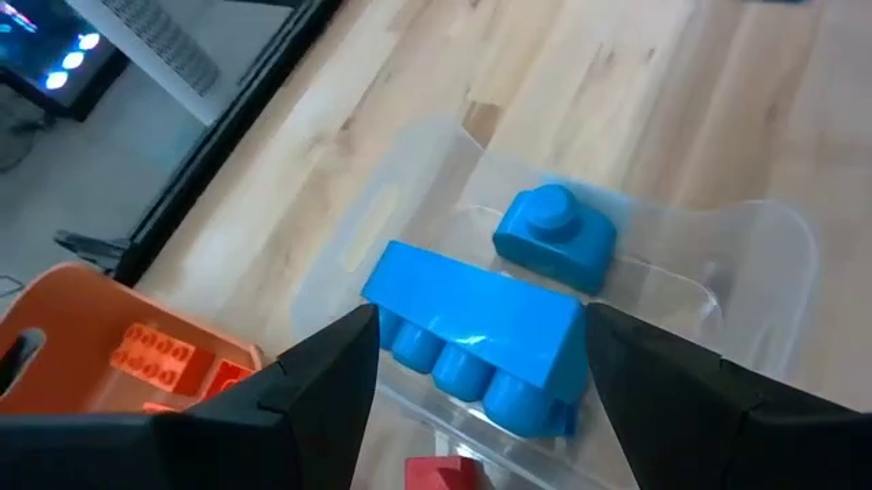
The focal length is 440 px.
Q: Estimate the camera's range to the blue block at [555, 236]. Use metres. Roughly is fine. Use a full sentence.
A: Relative to the camera, the blue block at [555, 236] sits at a depth of 0.23 metres.
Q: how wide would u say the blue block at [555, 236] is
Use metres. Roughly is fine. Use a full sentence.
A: The blue block at [555, 236] measures 0.06 metres across.
